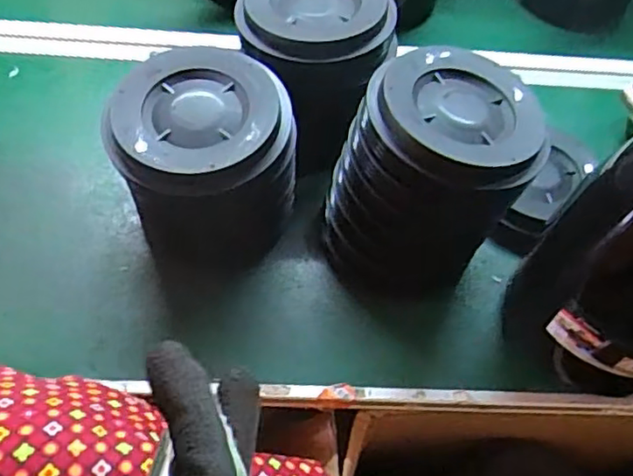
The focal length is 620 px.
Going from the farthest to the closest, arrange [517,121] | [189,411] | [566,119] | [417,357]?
[566,119] > [417,357] > [517,121] > [189,411]

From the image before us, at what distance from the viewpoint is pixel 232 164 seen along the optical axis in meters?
0.385

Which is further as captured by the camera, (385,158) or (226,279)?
(226,279)

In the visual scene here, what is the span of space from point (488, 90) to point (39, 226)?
13.86 inches

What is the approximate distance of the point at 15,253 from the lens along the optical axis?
47.1 cm

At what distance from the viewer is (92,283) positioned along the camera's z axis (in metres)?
0.460

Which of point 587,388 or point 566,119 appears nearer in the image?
point 587,388

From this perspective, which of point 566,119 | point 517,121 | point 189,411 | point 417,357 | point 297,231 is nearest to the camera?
point 189,411

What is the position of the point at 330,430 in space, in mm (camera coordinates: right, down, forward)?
(10, 139, 446)

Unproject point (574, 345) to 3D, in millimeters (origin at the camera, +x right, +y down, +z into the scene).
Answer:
(168, 69, 400)

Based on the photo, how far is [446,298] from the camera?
475 mm

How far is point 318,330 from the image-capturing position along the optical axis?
1.507ft

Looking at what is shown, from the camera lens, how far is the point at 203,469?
0.692ft

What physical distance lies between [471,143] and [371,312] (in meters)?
0.152

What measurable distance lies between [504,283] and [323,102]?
203 mm

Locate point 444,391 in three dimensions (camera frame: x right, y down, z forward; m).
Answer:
(0.090, 0.108, 0.434)

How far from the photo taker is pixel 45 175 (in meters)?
0.513

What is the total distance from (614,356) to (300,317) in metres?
0.214

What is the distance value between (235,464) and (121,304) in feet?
0.860

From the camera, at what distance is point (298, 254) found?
1.617ft

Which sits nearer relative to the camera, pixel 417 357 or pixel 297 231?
pixel 417 357

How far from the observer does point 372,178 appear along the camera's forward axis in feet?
1.378

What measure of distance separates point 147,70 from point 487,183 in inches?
9.34
